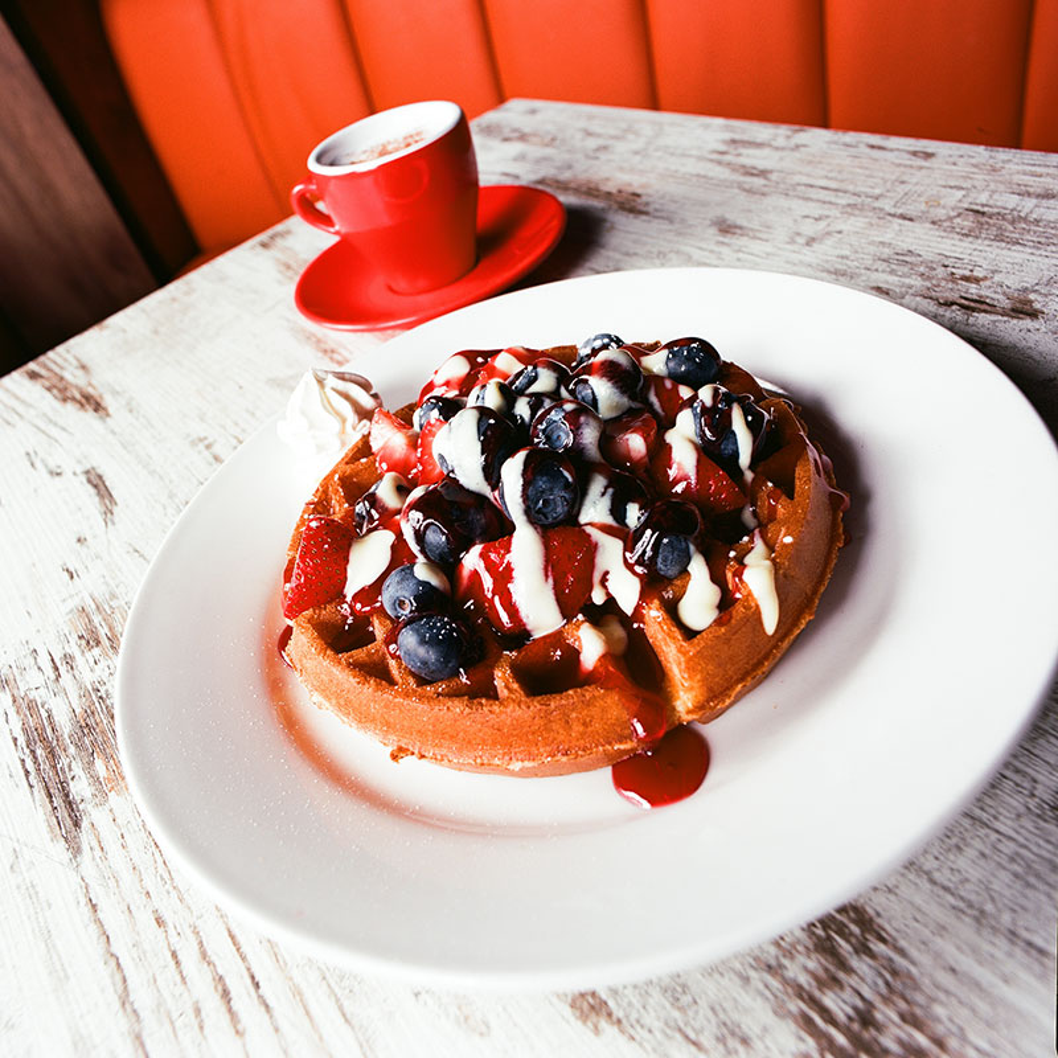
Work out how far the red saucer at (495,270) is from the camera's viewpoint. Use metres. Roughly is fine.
Roughly 0.61 m.
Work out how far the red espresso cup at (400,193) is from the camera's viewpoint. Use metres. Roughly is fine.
Roughly 0.57 m.
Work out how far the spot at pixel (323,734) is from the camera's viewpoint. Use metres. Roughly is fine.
Roughly 0.43 m.
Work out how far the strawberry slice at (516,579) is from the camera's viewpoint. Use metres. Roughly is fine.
Roughly 0.41 m.
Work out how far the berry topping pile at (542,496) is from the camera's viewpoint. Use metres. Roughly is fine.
Roughly 0.40 m.
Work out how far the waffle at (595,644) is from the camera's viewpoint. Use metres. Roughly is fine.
Roughly 0.40 m.
